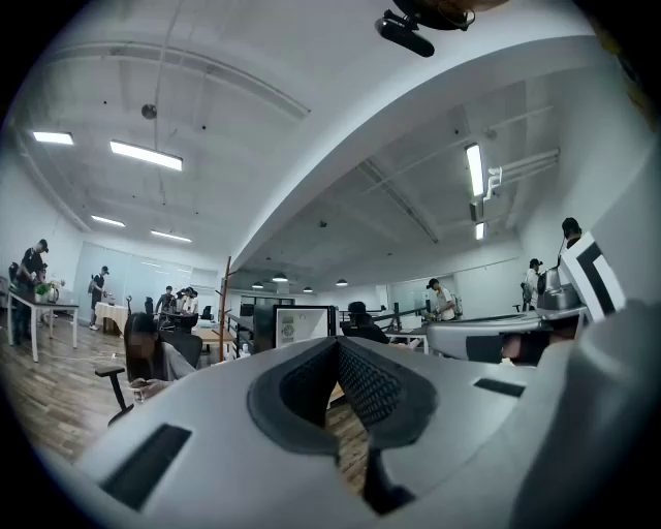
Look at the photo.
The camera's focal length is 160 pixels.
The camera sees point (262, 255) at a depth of 4.96 m.
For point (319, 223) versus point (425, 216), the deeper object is point (425, 216).
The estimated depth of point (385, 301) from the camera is 5.39 m.
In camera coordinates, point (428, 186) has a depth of 2.67 m.
